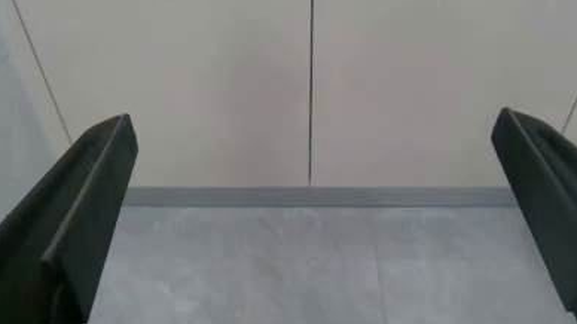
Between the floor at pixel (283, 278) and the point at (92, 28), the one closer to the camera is the point at (92, 28).
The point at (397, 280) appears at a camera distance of 82.8 cm.
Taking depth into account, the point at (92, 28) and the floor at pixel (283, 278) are 50.0 cm apart.
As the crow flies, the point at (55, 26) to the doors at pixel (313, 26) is 34.2 cm.
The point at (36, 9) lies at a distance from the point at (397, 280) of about 68.9 cm.
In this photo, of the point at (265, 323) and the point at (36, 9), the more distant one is the point at (265, 323).
